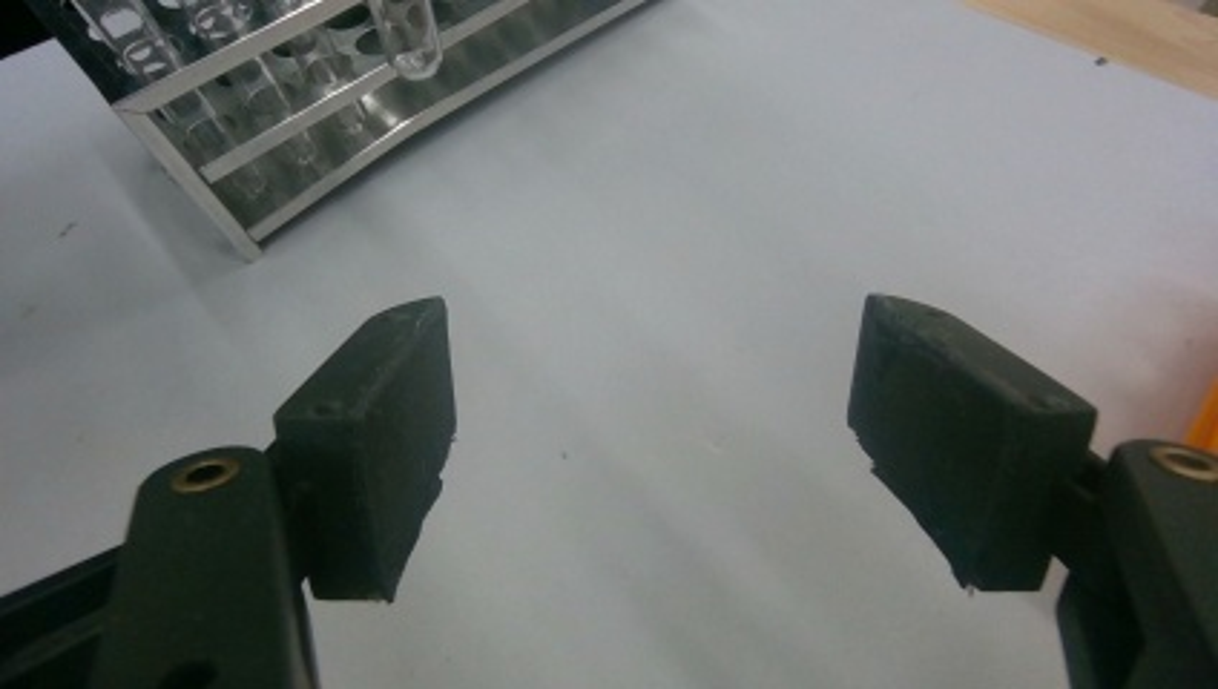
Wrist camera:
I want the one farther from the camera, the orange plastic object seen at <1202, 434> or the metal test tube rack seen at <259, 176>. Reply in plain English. Between the orange plastic object seen at <1202, 434> and the metal test tube rack seen at <259, 176>, the more distant from the lens is the metal test tube rack.
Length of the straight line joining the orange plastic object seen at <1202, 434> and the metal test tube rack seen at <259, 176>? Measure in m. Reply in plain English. The distance from the orange plastic object seen at <1202, 434> to the metal test tube rack seen at <259, 176> is 0.309 m.
